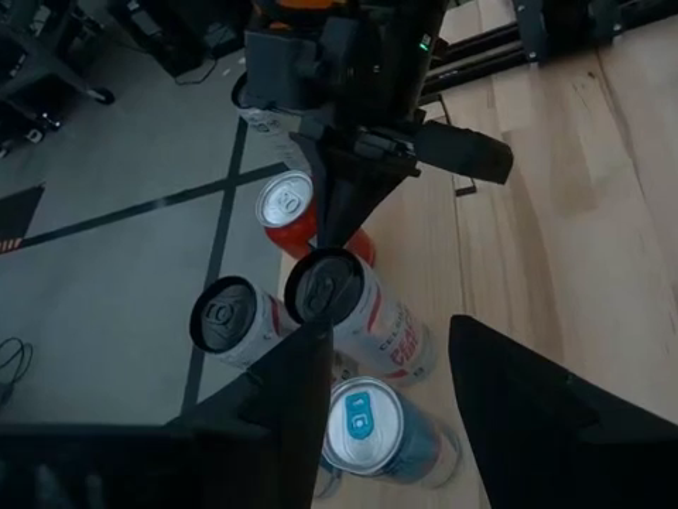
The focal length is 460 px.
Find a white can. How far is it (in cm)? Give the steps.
Position in the image: (332, 287)
Endpoints: (339, 351), (384, 288)
Apparent span = sqrt((384 - 339)^2 + (351 - 288)^2) = 77 px
Real span ≈ 4.7 cm
Distance from the camera = focal length * real span / apparent span = 460 * 4.7 / 77 = 28.1 cm
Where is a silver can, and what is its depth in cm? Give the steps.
Position in the image: (389, 443)
Endpoints: (386, 479), (401, 395)
Apparent span = sqrt((401 - 386)^2 + (479 - 395)^2) = 85 px
Real span ≈ 4.5 cm
Distance from the camera = focal length * real span / apparent span = 460 * 4.5 / 85 = 24.4 cm
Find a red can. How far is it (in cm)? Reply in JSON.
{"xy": [286, 204], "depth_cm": 37.0}
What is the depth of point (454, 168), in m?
0.225
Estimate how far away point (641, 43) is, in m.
0.604
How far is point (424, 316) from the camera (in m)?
0.406
